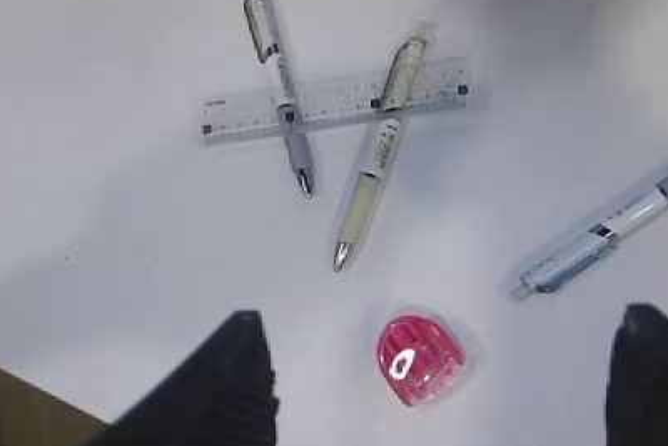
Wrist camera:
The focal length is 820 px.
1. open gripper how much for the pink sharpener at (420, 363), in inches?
roughly 1.5 inches
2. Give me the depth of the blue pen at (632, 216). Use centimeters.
It's roughly 41.1 centimeters from the lens.
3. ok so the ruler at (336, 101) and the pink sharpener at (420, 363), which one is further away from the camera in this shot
The ruler is farther.
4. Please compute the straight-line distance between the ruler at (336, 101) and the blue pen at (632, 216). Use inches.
Just about 6.9 inches.
